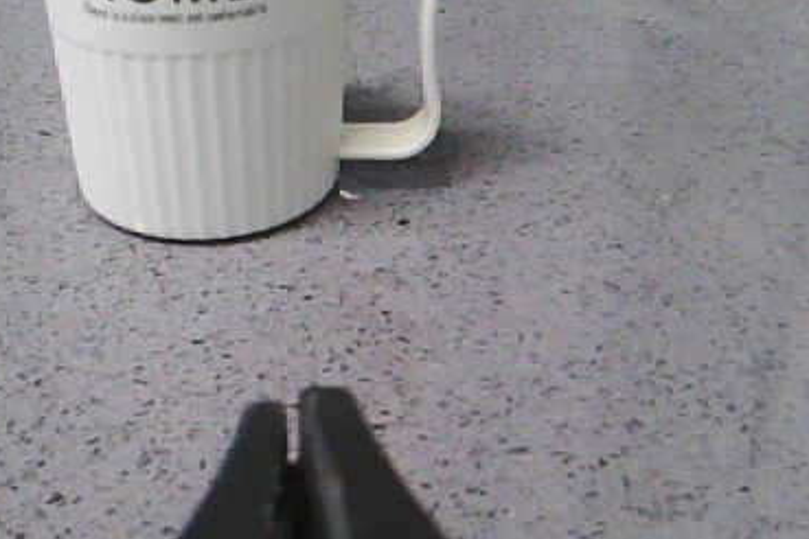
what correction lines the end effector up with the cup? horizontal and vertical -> left: 24 millimetres; up: 13 millimetres
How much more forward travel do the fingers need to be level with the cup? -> about 156 millimetres
